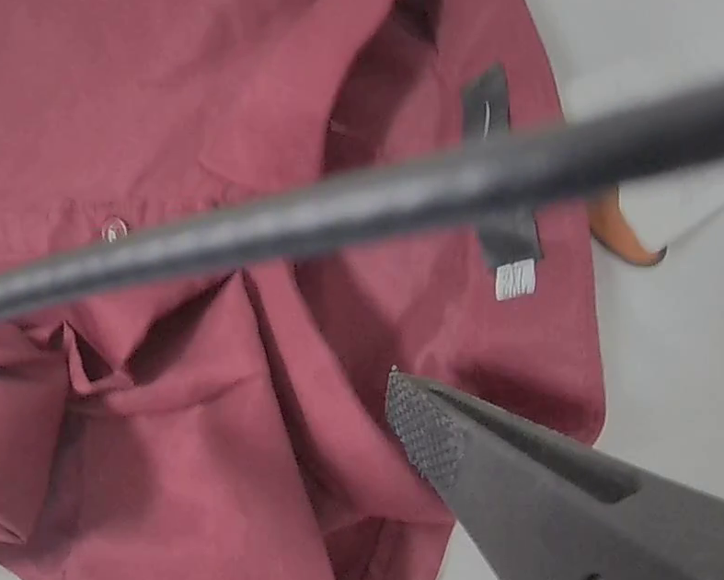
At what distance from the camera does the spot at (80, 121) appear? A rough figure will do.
Estimated at 17 centimetres.
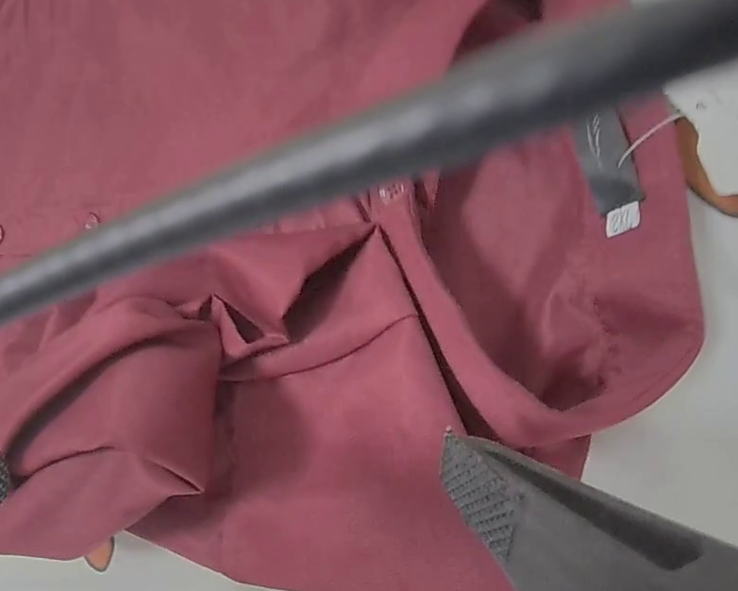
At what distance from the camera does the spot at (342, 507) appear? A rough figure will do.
Estimated at 15 centimetres.
